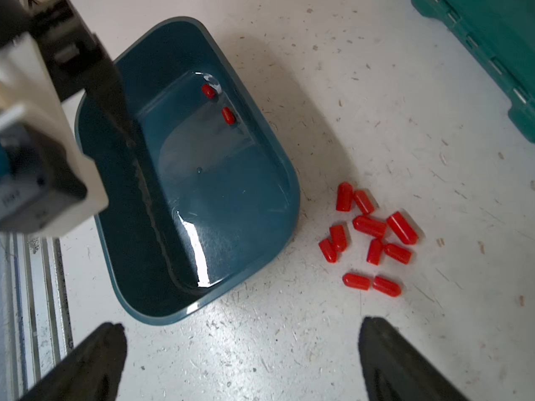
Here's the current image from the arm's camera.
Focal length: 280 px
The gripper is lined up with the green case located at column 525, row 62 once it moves 18.3 centimetres right and 7.0 centimetres up.
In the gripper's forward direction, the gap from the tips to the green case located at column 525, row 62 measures 13.2 centimetres.
